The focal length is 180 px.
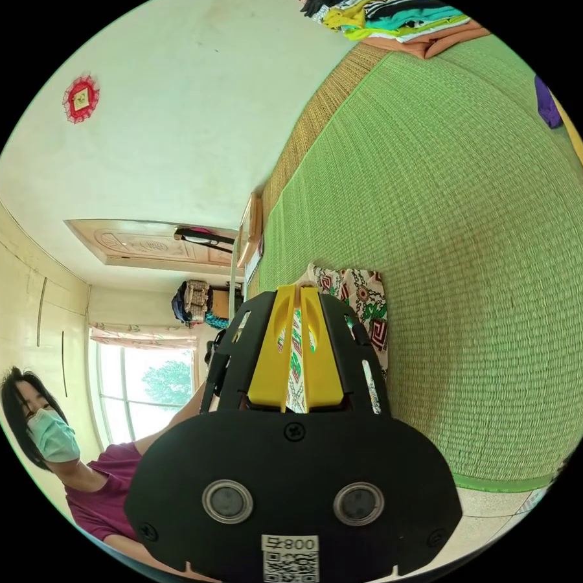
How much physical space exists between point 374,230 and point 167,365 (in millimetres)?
3907

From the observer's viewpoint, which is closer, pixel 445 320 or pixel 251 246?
pixel 445 320

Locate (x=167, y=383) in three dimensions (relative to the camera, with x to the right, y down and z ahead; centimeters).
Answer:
(-241.5, 178.5, 276.3)

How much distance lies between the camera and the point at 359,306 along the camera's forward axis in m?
0.298

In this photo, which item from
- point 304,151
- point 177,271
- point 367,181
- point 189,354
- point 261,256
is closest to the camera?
point 367,181

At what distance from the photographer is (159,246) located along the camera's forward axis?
1.664 metres

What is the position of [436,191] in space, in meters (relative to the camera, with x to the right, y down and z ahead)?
(0.195, -0.135, 0.175)

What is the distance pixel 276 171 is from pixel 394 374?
0.988 metres

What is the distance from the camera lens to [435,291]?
0.182 metres

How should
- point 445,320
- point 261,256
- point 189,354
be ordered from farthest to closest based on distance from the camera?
1. point 189,354
2. point 261,256
3. point 445,320

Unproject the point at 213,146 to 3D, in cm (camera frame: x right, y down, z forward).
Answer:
(-40.2, -74.6, 70.3)

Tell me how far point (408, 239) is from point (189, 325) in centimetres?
319.9

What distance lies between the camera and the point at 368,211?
29.5 centimetres

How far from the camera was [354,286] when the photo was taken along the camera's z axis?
314mm

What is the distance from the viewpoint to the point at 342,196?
367mm

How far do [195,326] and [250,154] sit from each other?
3.078 metres

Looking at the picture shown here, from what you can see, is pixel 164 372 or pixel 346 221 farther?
pixel 164 372

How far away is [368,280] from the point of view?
28.4 centimetres

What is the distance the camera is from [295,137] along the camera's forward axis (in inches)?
24.72

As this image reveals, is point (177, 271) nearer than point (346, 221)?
No

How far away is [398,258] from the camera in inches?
9.33

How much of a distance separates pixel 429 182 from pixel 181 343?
3615 millimetres

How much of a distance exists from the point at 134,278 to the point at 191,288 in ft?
3.642
